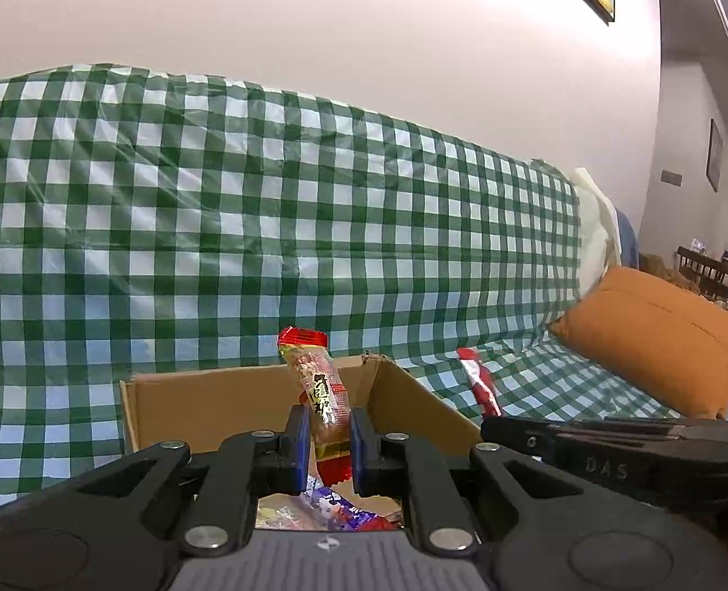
> Report the depth value at the orange cushion at column 655, row 332.
Around 86.8 centimetres
> Report the depth value at the point at column 86, row 226.
Around 44.0 centimetres
> Report the depth value at the point at column 526, row 152.
Around 110.8 centimetres
> Report the depth value at the point at column 557, row 254.
Around 101.9 centimetres
> Report the depth value at the point at column 646, row 85.
Around 146.6 centimetres
